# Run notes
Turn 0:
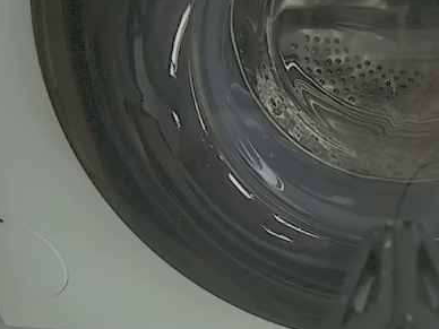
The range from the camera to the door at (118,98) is 47 cm.
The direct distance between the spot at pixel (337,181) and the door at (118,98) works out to 20 cm.
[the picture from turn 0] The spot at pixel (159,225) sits 51 cm from the camera.
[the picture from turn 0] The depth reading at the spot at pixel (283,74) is 51 cm.
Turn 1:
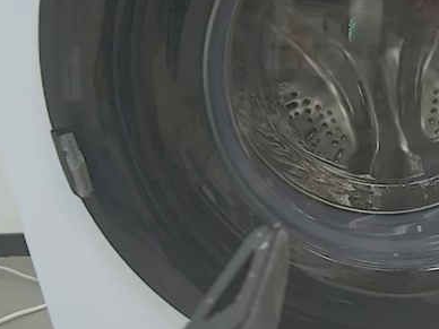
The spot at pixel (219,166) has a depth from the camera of 47 cm.
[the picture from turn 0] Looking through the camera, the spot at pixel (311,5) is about 47 cm away.
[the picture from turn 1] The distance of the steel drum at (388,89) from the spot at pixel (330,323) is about 21 cm.
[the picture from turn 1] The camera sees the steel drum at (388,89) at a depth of 46 cm.
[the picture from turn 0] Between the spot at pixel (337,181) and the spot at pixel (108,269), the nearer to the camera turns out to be the spot at pixel (337,181).
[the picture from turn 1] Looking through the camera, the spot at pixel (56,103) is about 42 cm away.
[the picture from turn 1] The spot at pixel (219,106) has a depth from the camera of 46 cm.
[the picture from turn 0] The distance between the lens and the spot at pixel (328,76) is 50 cm.
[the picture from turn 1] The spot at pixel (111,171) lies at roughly 43 cm from the camera.
